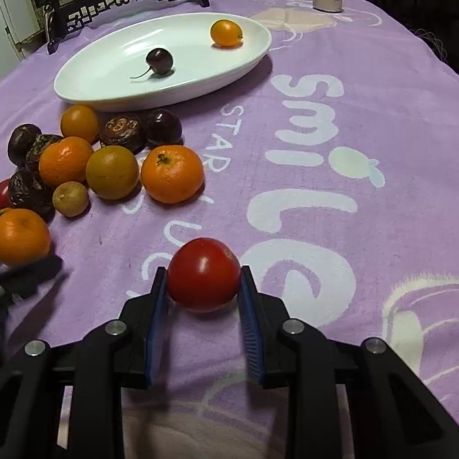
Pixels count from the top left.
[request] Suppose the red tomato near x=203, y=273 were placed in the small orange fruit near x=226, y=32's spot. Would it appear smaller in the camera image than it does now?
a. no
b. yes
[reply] b
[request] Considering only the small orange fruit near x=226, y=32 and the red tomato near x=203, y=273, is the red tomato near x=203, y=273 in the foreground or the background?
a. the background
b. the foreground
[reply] b
